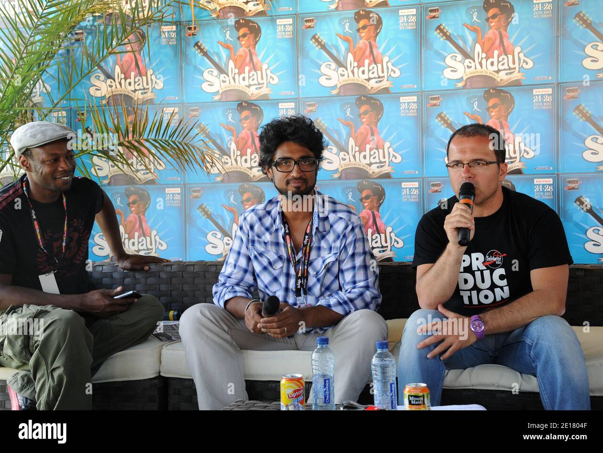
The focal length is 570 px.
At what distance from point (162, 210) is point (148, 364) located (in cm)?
130

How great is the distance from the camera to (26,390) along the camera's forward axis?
2088 mm

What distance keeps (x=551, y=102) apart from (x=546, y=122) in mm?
98

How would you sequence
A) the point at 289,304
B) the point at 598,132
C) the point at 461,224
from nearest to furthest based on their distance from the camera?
the point at 461,224, the point at 289,304, the point at 598,132

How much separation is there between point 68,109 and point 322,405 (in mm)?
2596

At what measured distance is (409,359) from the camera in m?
1.92

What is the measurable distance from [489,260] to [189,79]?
79.0 inches

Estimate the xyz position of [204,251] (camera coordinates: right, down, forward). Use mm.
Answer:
(-568, 147, 3323)

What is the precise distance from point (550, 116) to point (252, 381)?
196cm

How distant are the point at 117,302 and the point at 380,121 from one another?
1.65 m

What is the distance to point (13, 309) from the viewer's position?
220 cm

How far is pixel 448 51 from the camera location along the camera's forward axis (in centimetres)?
294

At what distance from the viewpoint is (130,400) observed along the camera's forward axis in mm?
2218

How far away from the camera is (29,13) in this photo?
273 cm

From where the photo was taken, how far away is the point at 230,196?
3.27m

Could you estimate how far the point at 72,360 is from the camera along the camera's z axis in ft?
6.64

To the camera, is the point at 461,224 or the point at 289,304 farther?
the point at 289,304

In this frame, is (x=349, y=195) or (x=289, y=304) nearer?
(x=289, y=304)

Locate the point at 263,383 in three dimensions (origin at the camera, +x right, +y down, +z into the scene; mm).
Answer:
(-143, 592, 2151)

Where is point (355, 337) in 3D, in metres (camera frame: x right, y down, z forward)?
(0.19, 0.40, 2.04)

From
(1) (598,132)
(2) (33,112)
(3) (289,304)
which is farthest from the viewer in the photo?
(2) (33,112)

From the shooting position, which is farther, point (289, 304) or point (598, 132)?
point (598, 132)

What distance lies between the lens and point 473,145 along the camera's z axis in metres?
2.09
